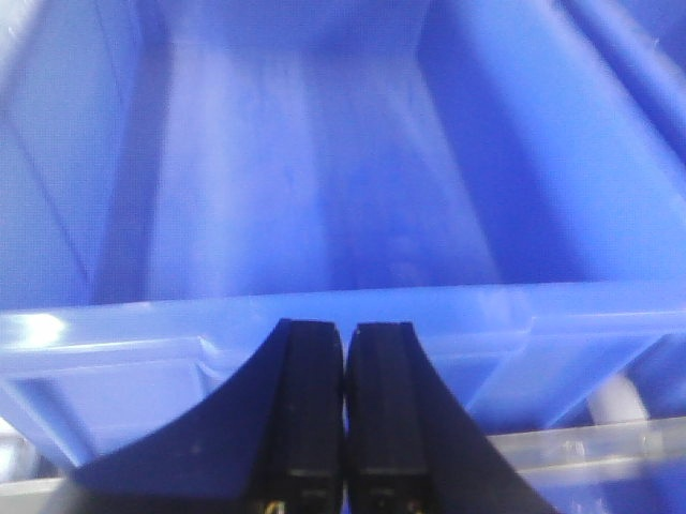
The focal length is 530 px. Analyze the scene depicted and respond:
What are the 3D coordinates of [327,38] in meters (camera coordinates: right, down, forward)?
(-0.004, -0.214, 0.582)

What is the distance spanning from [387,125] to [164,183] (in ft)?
0.733

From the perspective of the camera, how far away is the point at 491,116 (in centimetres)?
43.1

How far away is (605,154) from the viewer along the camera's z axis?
320mm

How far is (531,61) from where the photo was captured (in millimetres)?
382

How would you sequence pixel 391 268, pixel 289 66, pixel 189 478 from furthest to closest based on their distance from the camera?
pixel 289 66 > pixel 391 268 > pixel 189 478

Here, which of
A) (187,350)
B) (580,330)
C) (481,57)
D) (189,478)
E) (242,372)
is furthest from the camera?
(481,57)

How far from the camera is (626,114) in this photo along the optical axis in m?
0.343

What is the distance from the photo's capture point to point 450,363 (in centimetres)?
18.4

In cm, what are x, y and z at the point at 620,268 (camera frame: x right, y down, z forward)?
(15.0, 1.8, 27.8)

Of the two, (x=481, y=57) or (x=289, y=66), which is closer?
(x=481, y=57)

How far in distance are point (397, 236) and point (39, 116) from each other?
26.5cm

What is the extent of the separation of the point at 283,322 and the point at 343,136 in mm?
418

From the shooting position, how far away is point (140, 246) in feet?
1.306

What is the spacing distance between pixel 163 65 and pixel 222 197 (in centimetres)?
19.4

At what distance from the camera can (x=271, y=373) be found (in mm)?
92

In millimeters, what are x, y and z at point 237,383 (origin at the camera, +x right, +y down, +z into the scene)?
(-16, 25, 90)

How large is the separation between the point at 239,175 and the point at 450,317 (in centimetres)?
32.6

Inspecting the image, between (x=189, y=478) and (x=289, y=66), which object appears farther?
(x=289, y=66)

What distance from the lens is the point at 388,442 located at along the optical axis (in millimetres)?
79

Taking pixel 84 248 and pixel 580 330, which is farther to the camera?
pixel 84 248

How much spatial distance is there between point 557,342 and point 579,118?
0.202 meters

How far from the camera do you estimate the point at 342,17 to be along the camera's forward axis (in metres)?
0.570
